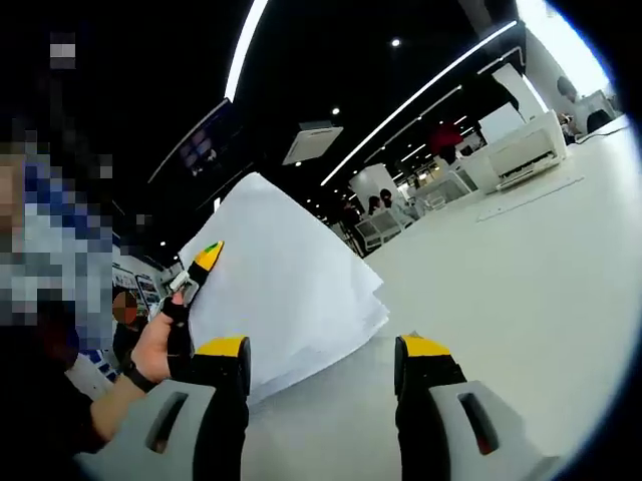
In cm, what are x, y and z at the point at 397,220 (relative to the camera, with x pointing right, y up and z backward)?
(113.6, 34.4, -300.4)

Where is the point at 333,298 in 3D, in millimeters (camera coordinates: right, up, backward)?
(11, -49, -188)

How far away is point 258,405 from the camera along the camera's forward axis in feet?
0.528

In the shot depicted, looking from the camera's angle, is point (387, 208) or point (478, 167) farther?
point (387, 208)

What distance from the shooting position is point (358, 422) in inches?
3.82

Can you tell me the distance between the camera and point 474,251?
25.5 centimetres

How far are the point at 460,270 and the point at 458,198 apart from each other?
0.904 metres

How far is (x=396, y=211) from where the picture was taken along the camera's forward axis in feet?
10.138

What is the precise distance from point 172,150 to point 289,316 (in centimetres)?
100.4

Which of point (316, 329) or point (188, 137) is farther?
point (188, 137)

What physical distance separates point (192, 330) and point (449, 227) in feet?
1.922

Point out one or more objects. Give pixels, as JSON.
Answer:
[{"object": "table", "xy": [522, 280]}]

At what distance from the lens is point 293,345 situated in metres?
0.174

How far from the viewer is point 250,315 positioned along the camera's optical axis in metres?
0.203

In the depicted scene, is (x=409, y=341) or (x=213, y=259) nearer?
(x=409, y=341)

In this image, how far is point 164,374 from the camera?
15.7cm

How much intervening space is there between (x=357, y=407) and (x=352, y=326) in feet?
0.247

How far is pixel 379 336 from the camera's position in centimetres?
20.1
